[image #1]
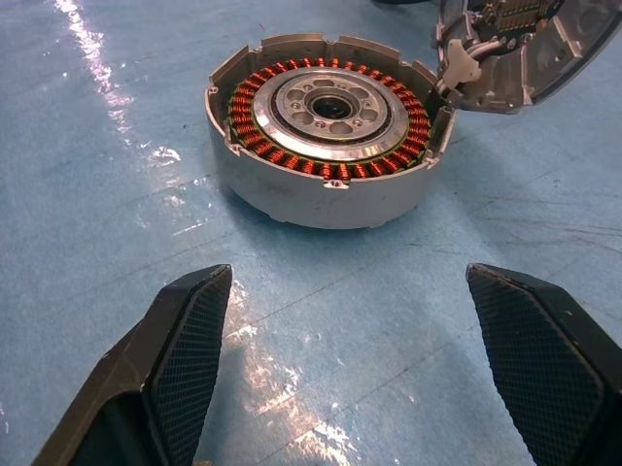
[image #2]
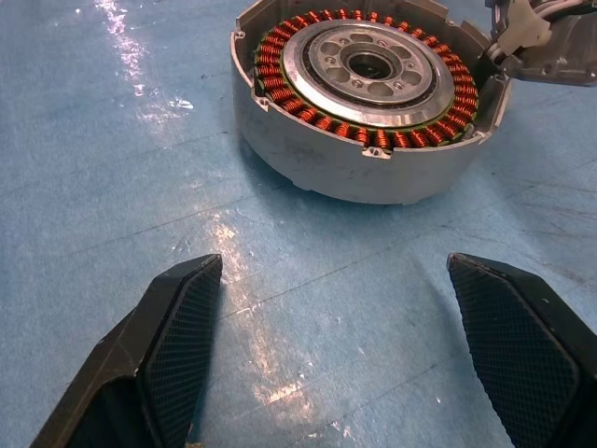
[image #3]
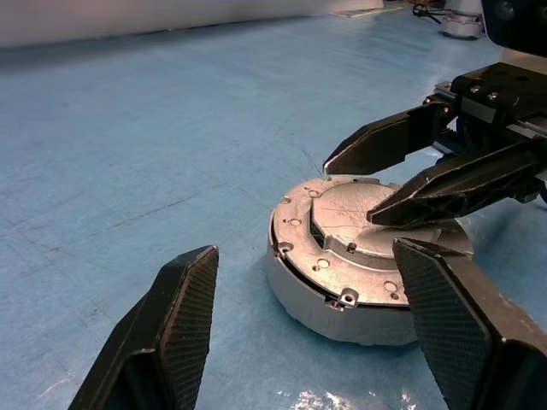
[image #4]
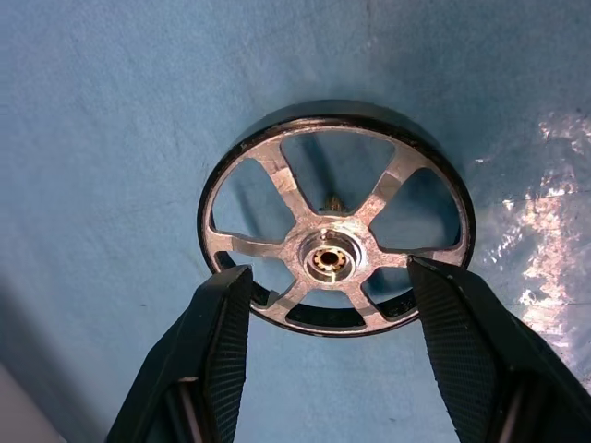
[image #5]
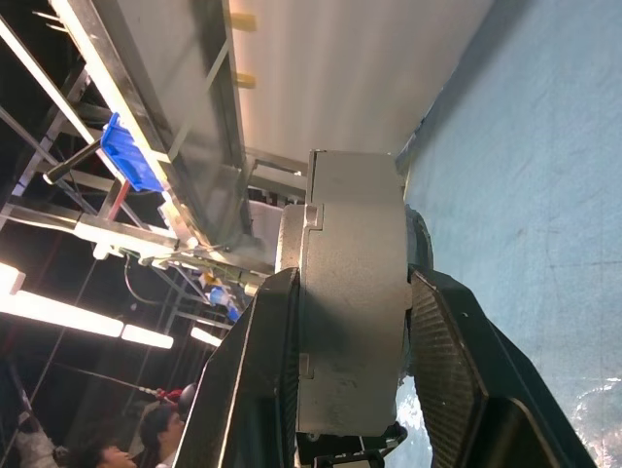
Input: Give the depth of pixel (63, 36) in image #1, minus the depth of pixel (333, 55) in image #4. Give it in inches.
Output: 4.7 inches
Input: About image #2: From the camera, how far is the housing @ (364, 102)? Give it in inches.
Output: ~4.7 inches
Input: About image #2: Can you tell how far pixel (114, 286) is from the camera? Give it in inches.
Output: ~4.4 inches
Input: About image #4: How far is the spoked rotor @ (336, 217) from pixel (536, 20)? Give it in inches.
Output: ~2.8 inches
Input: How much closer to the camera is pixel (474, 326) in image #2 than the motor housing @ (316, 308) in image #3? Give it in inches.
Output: 1.9 inches
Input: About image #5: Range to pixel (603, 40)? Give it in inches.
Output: ~10.7 inches
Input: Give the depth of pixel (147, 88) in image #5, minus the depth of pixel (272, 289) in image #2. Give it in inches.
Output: 14.4 inches
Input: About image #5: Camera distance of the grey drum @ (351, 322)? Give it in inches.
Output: ~3.6 inches
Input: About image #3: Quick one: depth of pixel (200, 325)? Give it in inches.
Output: ~3.3 inches
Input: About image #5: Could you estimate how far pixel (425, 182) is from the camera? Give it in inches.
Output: ~25.2 inches
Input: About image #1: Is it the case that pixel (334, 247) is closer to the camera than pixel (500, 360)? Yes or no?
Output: No
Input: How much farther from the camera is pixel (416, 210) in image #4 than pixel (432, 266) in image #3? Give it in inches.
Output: 1.5 inches
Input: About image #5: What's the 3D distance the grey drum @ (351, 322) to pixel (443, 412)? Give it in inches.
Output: ~1.1 inches
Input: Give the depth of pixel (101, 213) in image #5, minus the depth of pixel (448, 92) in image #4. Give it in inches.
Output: 34.8 inches
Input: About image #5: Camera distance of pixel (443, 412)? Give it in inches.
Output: ~2.8 inches
